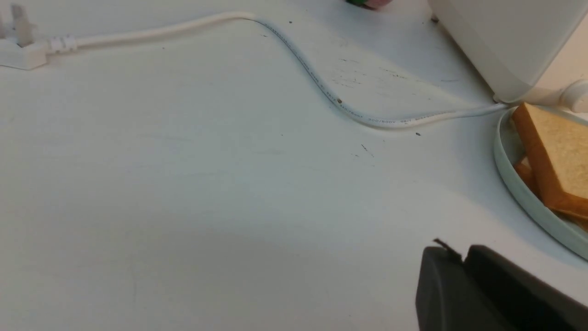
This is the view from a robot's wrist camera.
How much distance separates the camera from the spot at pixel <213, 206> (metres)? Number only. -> 0.239
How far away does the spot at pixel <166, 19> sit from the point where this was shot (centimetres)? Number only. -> 36.3
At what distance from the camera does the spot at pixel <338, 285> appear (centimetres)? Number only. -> 22.6
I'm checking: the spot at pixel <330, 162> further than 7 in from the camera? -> yep
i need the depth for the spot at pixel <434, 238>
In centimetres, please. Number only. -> 27.1
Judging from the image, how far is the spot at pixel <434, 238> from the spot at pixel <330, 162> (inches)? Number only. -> 3.4
